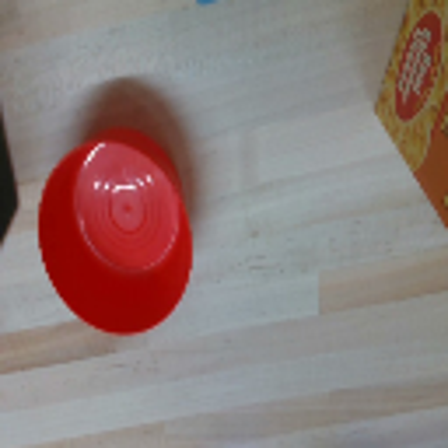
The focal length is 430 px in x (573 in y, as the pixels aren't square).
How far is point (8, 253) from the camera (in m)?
0.363
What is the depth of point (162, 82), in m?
0.309
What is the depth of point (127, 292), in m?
0.352
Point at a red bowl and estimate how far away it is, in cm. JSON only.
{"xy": [117, 239], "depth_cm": 35.0}
